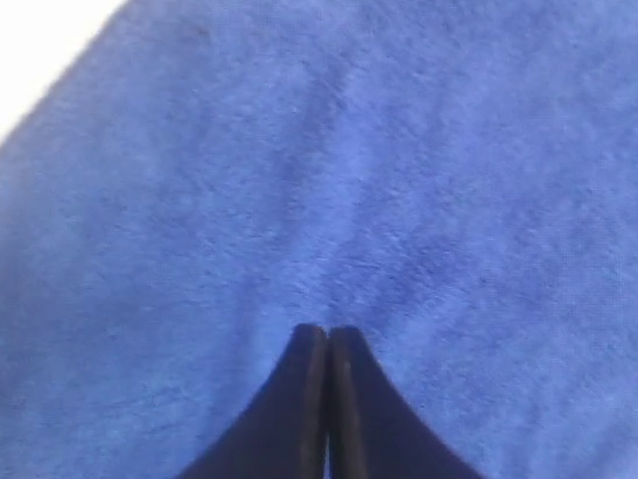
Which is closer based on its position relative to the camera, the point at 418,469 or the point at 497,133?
the point at 418,469

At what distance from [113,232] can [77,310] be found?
0.87 inches

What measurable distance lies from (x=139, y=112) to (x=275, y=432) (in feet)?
0.29

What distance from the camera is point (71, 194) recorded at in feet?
0.45

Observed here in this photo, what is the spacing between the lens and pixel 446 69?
0.14m

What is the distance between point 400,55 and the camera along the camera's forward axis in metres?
0.14

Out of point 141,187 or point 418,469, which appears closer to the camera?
point 418,469

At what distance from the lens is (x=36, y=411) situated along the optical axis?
15.1 cm

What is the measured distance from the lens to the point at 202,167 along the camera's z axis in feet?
0.46

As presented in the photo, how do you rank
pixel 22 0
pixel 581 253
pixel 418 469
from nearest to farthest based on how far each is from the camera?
pixel 418 469 → pixel 22 0 → pixel 581 253

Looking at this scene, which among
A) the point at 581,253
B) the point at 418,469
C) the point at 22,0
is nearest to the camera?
the point at 418,469

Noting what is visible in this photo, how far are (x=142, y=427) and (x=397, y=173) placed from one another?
0.10 m

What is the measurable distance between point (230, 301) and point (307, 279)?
2.1cm

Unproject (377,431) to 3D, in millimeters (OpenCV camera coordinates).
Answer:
(8, 26, 79)

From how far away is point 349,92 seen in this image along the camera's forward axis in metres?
0.14

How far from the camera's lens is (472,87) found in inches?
5.78

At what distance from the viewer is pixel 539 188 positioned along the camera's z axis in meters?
0.16

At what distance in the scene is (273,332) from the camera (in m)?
0.15

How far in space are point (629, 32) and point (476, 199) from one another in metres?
0.06

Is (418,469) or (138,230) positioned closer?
(418,469)

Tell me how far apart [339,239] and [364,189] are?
1.4cm

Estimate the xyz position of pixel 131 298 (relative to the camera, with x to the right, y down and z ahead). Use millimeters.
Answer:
(-47, 15, 146)

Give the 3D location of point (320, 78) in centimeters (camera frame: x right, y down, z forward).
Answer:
(0.0, -4.0, 14.0)
